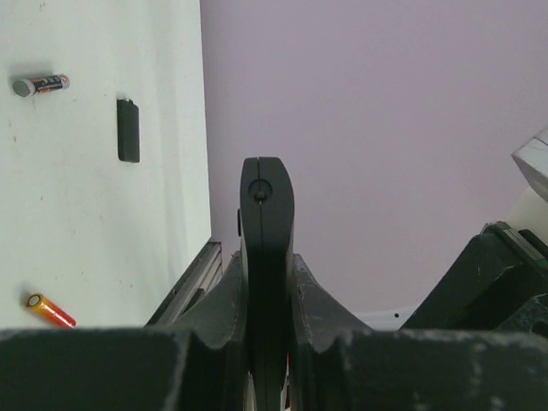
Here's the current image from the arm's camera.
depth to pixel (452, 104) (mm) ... 751
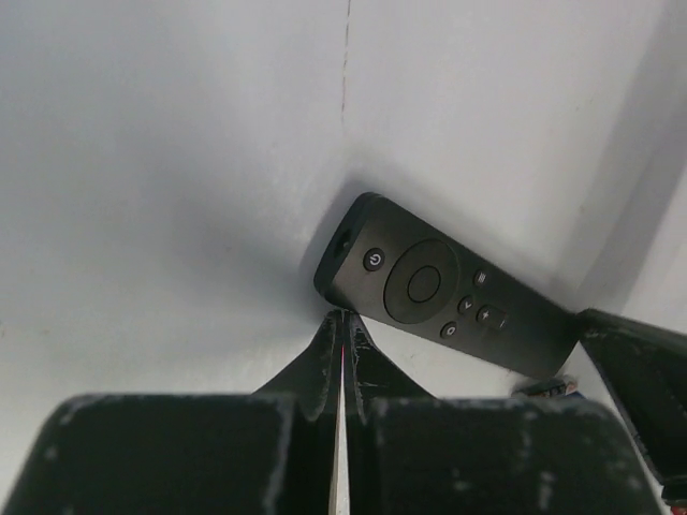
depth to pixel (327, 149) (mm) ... 125
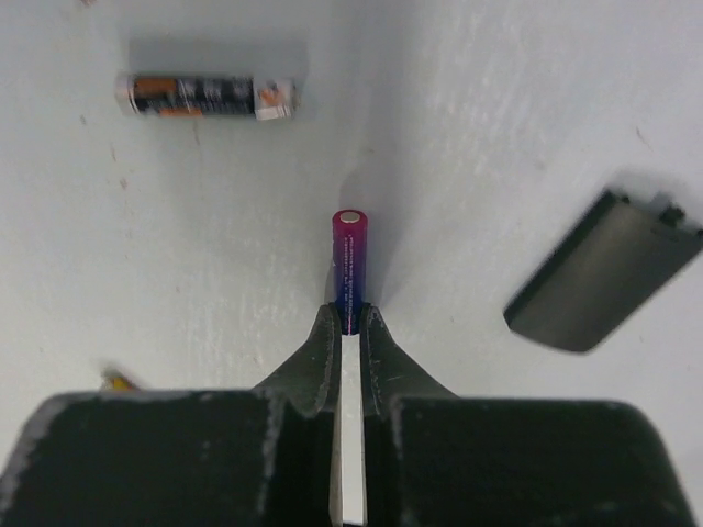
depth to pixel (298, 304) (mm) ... 154
